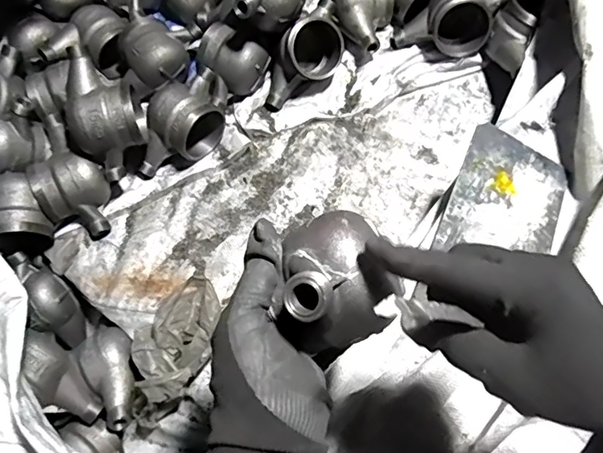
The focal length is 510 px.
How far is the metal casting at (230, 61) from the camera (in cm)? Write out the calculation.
Opposite edges: (202, 36), (262, 82)
Real size ≈ 10.4 cm
Size in pixels = √((262 − 202)² + (82 − 36)²) = 76 px
Distance = focal length × real size / size in pixels = 510 × 10.4 / 76 = 69.8 cm
